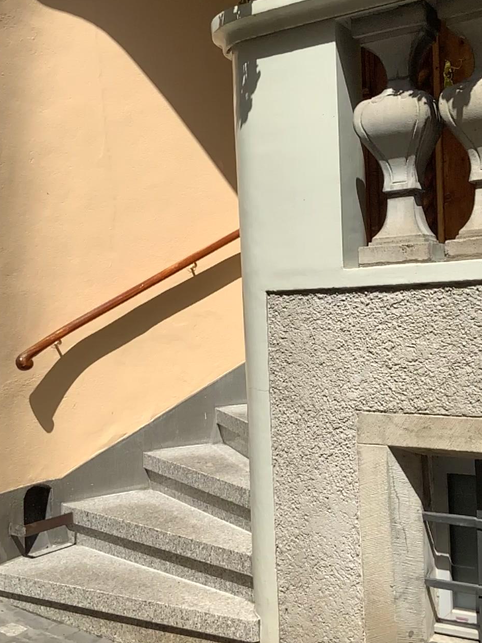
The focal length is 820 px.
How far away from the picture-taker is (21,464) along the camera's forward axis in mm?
3693

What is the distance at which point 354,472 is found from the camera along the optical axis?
8.41 feet

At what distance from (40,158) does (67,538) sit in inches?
68.4

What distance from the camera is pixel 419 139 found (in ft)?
8.14

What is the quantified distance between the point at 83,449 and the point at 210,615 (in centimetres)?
128

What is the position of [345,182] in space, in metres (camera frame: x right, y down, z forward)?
(0.33, -0.44, 2.60)

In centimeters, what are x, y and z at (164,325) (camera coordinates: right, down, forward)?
(-38, 2, 411)

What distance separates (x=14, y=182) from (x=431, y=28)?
6.67ft

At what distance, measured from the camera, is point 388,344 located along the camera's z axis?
8.22 ft

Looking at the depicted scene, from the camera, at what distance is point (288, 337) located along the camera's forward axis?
2688mm

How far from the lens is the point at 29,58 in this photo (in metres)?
3.76

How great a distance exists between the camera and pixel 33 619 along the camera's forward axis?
3.30 m

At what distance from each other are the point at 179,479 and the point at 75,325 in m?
0.91

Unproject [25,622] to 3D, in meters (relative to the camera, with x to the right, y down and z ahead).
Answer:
(-0.85, 1.19, 3.27)

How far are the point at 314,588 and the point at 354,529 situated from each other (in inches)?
9.9

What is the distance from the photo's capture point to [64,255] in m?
3.86

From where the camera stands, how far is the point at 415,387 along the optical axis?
2.45 meters

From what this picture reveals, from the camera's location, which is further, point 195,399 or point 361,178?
point 195,399

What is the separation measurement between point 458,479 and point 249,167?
1.23 meters
